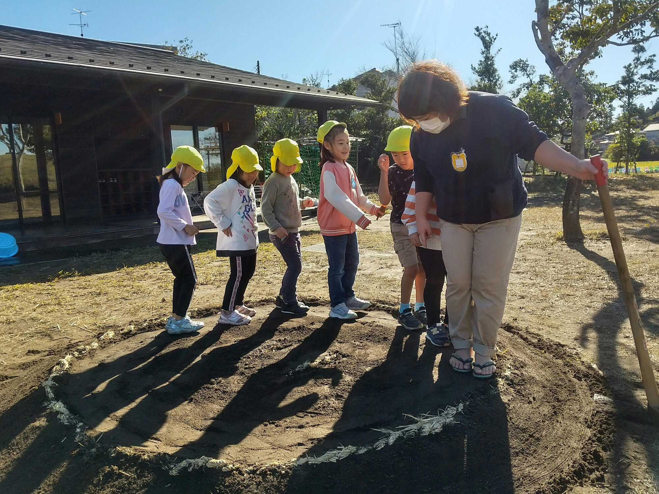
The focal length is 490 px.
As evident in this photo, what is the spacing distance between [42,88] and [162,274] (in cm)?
674

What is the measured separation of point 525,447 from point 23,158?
11.6 metres

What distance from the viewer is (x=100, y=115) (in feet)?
38.3

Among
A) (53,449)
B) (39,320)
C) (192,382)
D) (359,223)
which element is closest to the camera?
(53,449)

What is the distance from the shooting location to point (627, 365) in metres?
3.10

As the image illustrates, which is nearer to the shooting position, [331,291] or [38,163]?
[331,291]

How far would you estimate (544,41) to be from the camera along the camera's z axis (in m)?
7.99

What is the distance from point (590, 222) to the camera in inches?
379

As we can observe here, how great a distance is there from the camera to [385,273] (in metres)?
6.03

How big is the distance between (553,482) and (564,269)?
13.7 ft

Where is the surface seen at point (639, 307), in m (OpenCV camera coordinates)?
(2.67, 0.52, 4.22)

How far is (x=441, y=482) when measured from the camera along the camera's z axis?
204cm

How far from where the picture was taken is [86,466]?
7.48ft

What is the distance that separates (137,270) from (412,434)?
5.36m

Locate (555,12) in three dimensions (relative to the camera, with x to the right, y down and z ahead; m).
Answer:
(4.32, -4.49, 9.41)

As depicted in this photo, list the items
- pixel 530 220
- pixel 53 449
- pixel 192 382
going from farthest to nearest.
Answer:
pixel 530 220
pixel 192 382
pixel 53 449

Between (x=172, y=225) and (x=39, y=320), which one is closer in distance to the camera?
(x=172, y=225)

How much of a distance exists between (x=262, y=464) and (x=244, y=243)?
2173 millimetres

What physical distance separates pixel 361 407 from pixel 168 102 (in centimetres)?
886

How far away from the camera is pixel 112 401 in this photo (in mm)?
2922

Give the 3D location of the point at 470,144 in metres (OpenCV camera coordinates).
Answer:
(0.77, -0.56, 2.69)

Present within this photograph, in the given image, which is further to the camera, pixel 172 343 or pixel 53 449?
pixel 172 343

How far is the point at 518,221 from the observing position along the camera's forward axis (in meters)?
2.83
